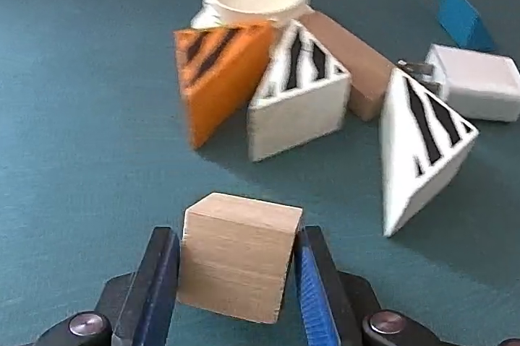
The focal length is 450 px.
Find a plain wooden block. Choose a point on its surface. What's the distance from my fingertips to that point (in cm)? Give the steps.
Where the fingertips would meet: pixel (241, 241), depth ≈ 13.1 cm
Plain wooden block: pixel (236, 266), depth ≈ 11.7 cm
Ahead = object depth − fingertip depth = 11.7 − 13.1 = -1.4 cm
Right of the fingertips ≈ -0.1 cm
Down from the fingertips ≈ 0.3 cm
Distance = √(ahead² + right² + down²) = √((-1.4)² + (-0.1)² + 0.3²) = 1.4 cm
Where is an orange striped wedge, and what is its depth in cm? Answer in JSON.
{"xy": [218, 78], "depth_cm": 16.7}
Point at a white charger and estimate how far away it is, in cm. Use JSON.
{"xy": [481, 82], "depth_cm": 17.3}
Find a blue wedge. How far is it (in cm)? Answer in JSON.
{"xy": [462, 16], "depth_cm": 21.5}
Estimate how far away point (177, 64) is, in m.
0.216
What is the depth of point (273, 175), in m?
0.171
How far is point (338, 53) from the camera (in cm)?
19.6
